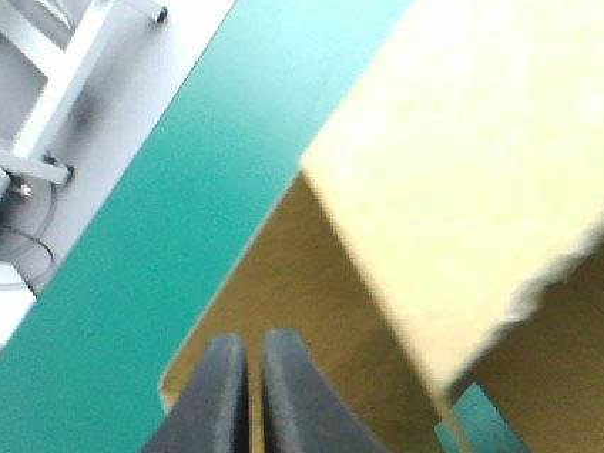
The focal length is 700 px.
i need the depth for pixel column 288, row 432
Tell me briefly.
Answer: 3.4 inches.
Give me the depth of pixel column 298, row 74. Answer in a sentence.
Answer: I'd estimate 21.4 inches.
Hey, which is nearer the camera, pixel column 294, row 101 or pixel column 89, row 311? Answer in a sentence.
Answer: Pixel column 294, row 101 is nearer the lens.
